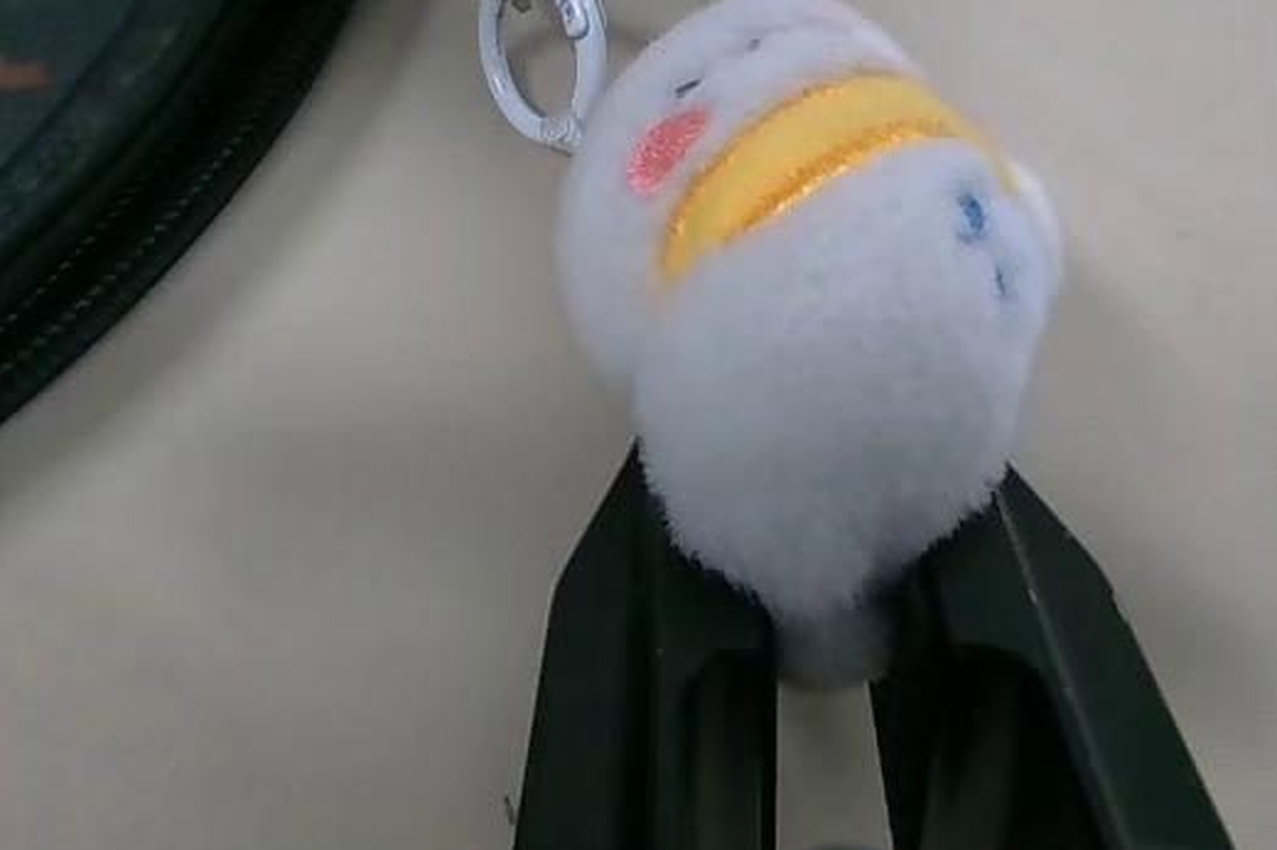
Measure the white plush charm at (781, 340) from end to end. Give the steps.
Real size: about 3.6 cm
Endpoints: (648, 480), (978, 133)
Size in pixels = sqrt((978 - 648)^2 + (480 - 133)^2) = 479 px
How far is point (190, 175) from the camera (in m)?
0.105
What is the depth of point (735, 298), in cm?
6.3
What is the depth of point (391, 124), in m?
0.112
